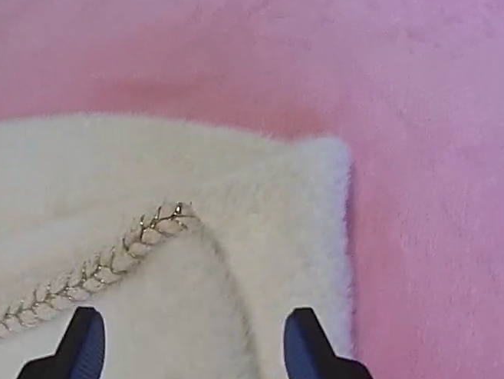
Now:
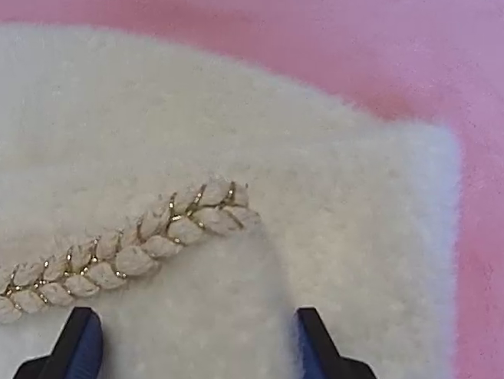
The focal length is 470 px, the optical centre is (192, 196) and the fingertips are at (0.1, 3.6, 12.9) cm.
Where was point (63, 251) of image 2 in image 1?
[79, 266]
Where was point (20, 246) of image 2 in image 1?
[52, 268]
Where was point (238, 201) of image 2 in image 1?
[185, 213]
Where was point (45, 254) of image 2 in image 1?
[68, 270]
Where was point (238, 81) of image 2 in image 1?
[195, 135]
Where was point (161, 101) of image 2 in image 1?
[143, 159]
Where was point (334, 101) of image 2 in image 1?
[257, 135]
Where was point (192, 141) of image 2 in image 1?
[165, 182]
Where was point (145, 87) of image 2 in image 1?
[132, 151]
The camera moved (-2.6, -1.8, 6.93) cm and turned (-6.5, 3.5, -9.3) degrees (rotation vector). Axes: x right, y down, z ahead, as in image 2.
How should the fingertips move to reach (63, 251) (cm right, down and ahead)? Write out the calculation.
In image 1: (79, 266)
Lens distortion: small
Corrected for the turn = (79, 266) rotated by (6.5, -3.5, 9.3) degrees = (44, 192)
Parallax in y = 192 - 251 = -59 px
Pixels from centre = 192 - 196 = -4 px
Depth = (focal length * move down - pixels from centre * move ahead) / parallax = (470 * (-1.8) - (-4) * 6.93) / (-59) = (-846 - (-27.72)) / (-59) = -818.28 / (-59) = 13.9 cm
Right of the camera ~ -4.0 cm
Down from the camera ~ 1.7 cm
Offset = (right, down, depth) - fingertips = (-4.0, 1.7, 13.9) - (0.1, 3.6, 12.9) = (-4.1, -1.9, 1.0) cm
Would closing now pinch that exact spot? maybe
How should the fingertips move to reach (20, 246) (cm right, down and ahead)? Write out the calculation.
In image 1: (52, 268)
Lens distortion: small
Corrected for the turn = (52, 268) rotated by (6.5, -3.5, 9.3) degrees = (16, 189)
Parallax in y = 189 - 246 = -57 px
Pixels from centre = 189 - 196 = -7 px
Depth = (focal length * move down - pixels from centre * move ahead) / parallax = (470 * (-1.8) - (-7) * 6.93) / (-57) = (-846 - (-48.51)) / (-57) = -797.49 / (-57) = 14.0 cm
Right of the camera ~ -5.4 cm
Down from the camera ~ 1.6 cm
Offset = (right, down, depth) - fingertips = (-5.4, 1.6, 14.0) - (0.1, 3.6, 12.9) = (-5.5, -2.0, 1.1) cm
Would closing now pinch that exact spot? no
